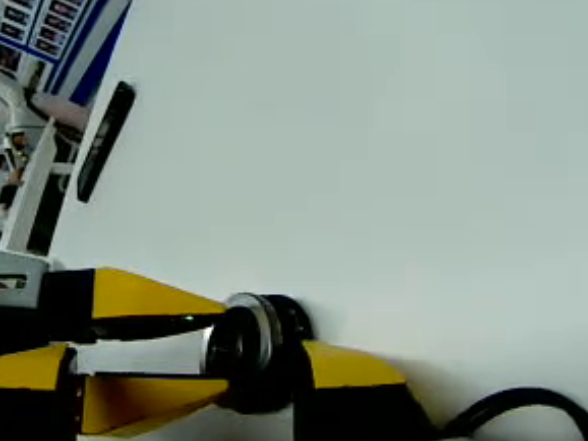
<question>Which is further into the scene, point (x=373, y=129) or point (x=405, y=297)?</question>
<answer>Point (x=373, y=129)</answer>
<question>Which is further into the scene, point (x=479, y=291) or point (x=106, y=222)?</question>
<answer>Point (x=106, y=222)</answer>
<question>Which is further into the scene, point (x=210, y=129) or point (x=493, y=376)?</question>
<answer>Point (x=210, y=129)</answer>
